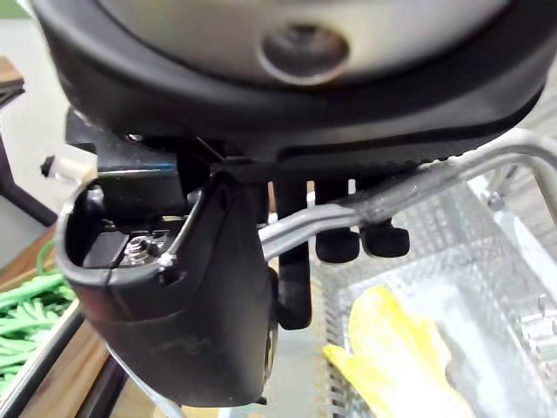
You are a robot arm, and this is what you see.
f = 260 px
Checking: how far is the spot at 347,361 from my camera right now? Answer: 0.300 m
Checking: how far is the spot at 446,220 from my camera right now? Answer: 0.346 m
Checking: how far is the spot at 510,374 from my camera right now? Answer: 0.254 m
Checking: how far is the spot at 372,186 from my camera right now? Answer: 0.108 m
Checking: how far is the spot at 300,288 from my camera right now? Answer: 0.113 m
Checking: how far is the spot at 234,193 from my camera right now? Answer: 0.069 m
